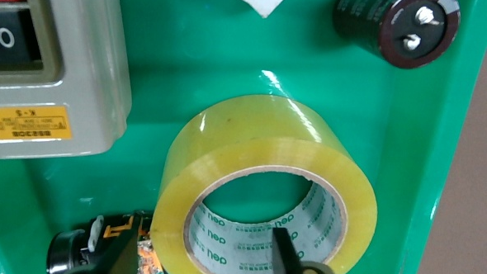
The left-right offset of the black capacitor at (405, 22) with respect to the end effector is seventy-five millimetres to the right.
The approach-axis offset between the TCP and the green tray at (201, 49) is seven millimetres.
The tape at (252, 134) sits sixty-six millimetres from the gripper's fingertips.
